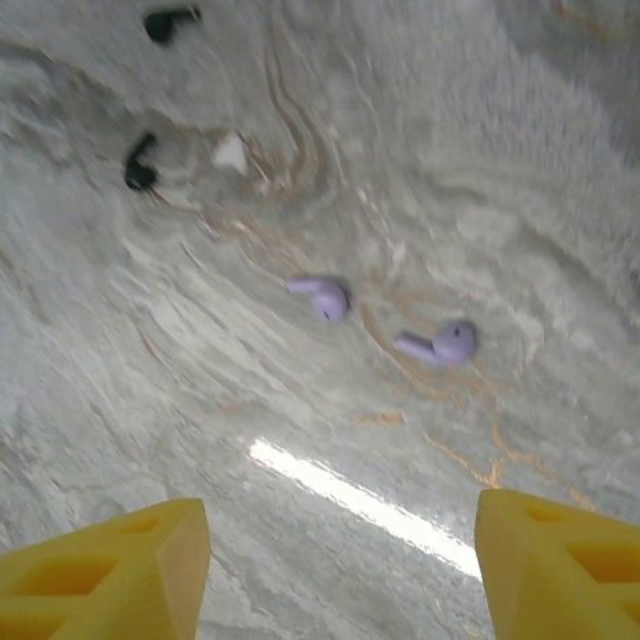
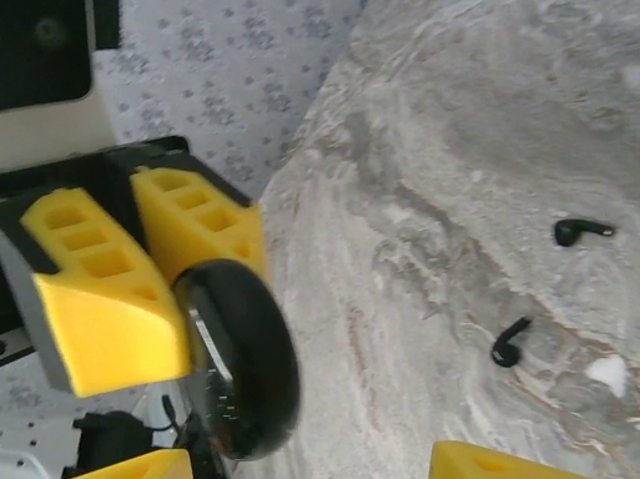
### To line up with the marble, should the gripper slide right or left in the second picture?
right

